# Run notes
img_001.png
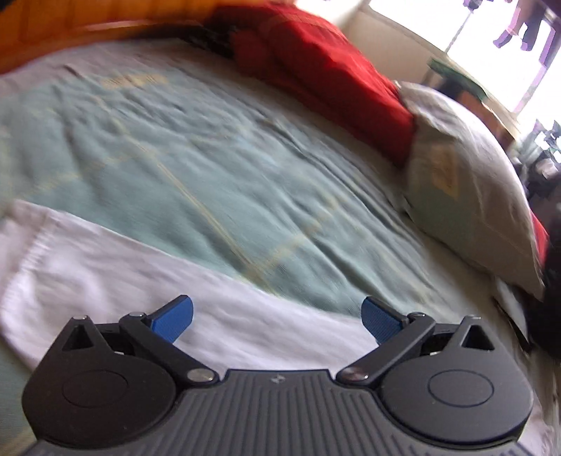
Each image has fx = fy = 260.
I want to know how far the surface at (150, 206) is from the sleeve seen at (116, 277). Around 2.8 inches
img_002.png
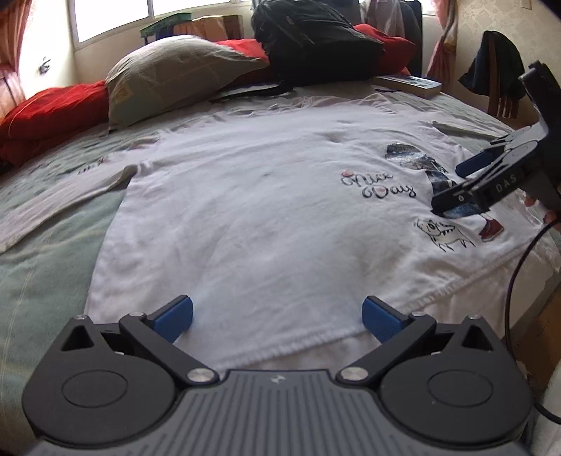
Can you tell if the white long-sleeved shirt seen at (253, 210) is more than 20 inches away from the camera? No
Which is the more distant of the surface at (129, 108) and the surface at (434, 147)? The surface at (129, 108)
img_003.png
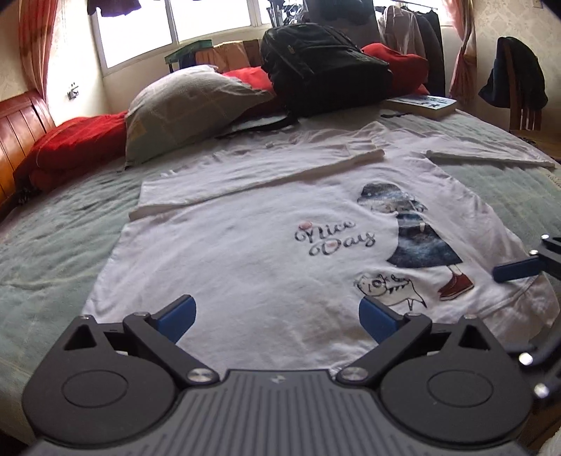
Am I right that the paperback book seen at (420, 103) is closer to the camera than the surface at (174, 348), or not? No
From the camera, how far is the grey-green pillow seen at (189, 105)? Around 25.1 inches
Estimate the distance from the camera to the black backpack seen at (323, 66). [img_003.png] Around 22.3 inches
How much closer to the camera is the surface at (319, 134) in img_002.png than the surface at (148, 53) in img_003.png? 57.5 inches
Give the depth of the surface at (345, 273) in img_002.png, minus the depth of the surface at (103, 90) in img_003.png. -66.6 inches
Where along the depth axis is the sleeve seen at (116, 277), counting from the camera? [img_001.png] Around 5.5 inches
